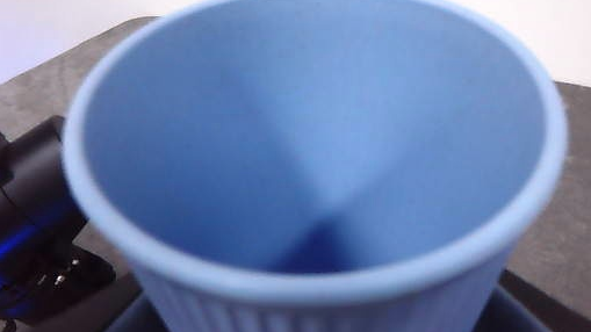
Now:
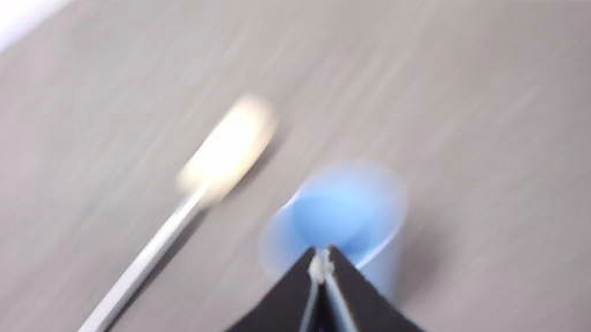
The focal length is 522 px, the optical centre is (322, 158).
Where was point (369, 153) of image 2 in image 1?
hidden
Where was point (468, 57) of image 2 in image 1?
hidden
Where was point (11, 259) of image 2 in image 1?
hidden
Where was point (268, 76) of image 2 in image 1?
hidden
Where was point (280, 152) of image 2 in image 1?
hidden
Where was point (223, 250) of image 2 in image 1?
hidden
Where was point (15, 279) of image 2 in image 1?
hidden
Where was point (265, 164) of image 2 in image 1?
hidden
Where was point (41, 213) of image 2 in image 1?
hidden
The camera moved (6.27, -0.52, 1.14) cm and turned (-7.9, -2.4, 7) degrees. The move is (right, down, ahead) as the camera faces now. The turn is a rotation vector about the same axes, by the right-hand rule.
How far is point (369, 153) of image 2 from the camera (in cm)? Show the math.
Same point in image 1: hidden, so can't triangulate
Depth ≈ 54.3 cm
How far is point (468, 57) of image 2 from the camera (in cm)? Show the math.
Same point in image 1: hidden, so can't triangulate
Depth ≈ 62.8 cm
